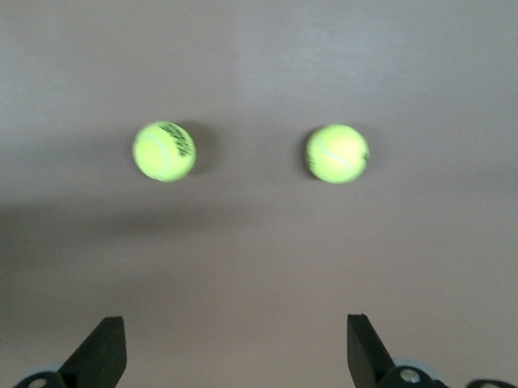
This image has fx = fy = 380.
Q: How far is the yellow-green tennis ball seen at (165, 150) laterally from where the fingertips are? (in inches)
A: left by 3.6
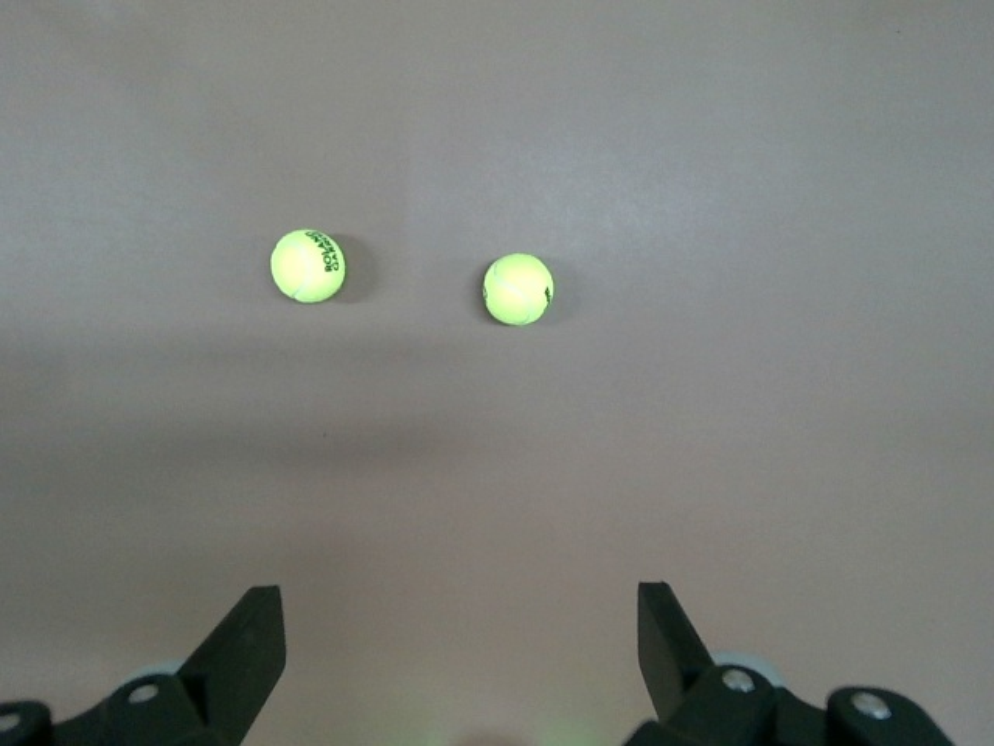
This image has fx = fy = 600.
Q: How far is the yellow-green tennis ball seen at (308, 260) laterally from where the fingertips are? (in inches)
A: left by 6.3
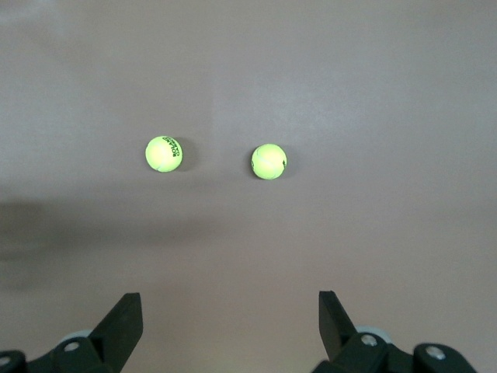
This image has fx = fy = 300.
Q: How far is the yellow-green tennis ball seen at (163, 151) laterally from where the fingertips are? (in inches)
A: left by 5.6
